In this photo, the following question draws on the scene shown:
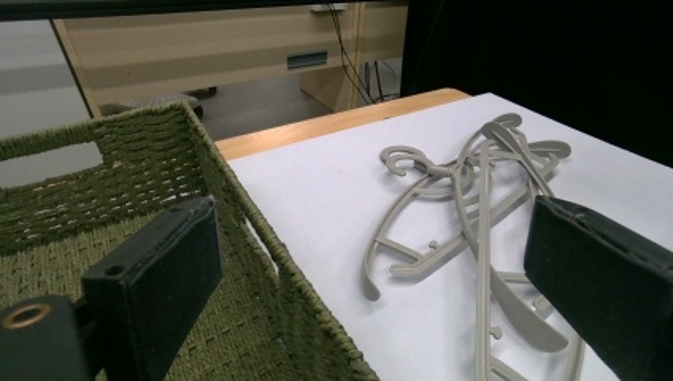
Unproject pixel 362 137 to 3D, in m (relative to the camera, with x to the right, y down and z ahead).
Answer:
(0.041, -0.085, 0.551)

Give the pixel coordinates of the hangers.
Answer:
[476, 207]

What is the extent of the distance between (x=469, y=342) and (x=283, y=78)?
7.710 ft

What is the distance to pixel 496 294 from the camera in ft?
0.995

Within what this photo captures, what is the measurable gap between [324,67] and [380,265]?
1.491 meters

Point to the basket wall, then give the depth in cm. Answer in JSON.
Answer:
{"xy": [143, 159], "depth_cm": 34.9}

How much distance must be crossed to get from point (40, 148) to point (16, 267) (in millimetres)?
110

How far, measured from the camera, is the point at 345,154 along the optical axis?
50.4 centimetres

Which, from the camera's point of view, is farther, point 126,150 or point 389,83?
point 389,83

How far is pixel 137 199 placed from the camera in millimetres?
362

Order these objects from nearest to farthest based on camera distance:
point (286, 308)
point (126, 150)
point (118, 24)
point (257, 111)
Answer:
point (286, 308)
point (126, 150)
point (118, 24)
point (257, 111)

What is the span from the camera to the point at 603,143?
0.571 m

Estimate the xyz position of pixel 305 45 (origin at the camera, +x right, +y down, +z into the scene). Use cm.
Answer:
(-14.3, -66.3, 156.6)

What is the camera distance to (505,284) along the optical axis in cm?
29.5

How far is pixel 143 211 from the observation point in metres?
0.370

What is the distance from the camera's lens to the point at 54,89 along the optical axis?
113.5 cm

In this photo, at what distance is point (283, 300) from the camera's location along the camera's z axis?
0.700 ft

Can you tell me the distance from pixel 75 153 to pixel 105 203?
3.871ft

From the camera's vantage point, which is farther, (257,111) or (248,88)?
(248,88)
